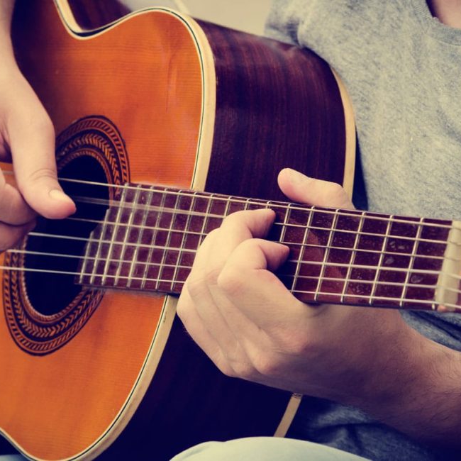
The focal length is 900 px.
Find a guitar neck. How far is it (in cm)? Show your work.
Location: (310, 236)
Endpoints: (90, 236), (445, 259)
Size in pixels = √((445 - 90)² + (259 - 236)²) = 356 px
True size ≈ 19.4 cm
Distance from the camera = focal length · true size / size in pixels = 900 · 19.4 / 356 = 49.0 cm
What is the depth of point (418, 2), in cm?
58.0
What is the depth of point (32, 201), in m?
0.580
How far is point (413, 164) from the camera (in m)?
0.580
